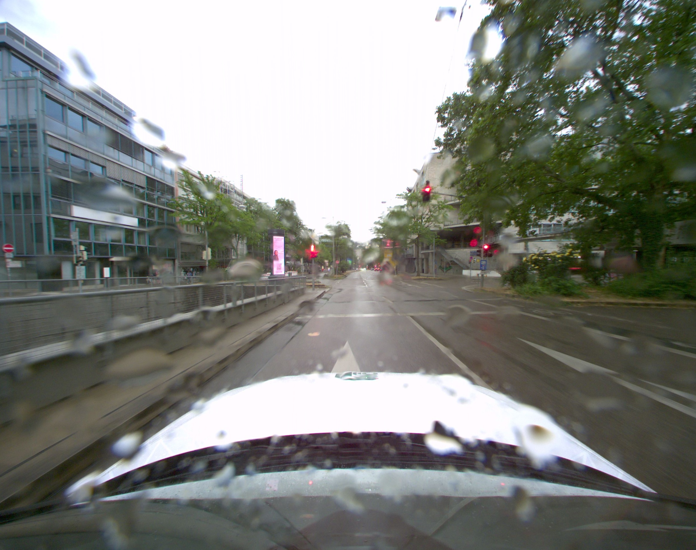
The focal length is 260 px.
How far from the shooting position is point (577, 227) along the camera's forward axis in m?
19.3

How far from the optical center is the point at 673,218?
15456 mm

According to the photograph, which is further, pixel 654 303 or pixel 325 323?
pixel 654 303

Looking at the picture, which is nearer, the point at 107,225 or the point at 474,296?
the point at 474,296

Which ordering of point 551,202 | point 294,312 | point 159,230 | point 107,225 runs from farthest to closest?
point 159,230 → point 107,225 → point 551,202 → point 294,312

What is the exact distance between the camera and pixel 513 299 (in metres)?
12.5

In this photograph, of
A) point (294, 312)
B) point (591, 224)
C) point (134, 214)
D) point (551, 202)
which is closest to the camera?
point (294, 312)

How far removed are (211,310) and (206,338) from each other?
0.59 metres

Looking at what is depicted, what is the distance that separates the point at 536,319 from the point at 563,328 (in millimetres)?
1050

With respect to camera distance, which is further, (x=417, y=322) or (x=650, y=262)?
(x=650, y=262)

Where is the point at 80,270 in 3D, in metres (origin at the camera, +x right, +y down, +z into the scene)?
(-19.56, -0.18, 18.74)

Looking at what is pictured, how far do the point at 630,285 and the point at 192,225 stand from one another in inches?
1539

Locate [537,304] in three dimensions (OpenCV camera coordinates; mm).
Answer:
(7561, 1251, 10661)

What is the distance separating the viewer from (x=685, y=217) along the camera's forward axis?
17.4 metres

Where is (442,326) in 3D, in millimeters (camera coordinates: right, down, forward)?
(2371, 1384, 6856)

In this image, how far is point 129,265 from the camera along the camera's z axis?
27.9 m

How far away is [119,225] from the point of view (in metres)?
25.8

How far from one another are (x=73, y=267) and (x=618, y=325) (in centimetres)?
3442

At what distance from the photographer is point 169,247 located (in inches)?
1312

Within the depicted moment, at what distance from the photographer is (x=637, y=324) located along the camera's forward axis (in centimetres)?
668

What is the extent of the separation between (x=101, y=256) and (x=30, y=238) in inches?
223

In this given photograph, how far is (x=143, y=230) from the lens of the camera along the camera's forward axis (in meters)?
28.7

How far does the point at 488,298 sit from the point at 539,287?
2150mm
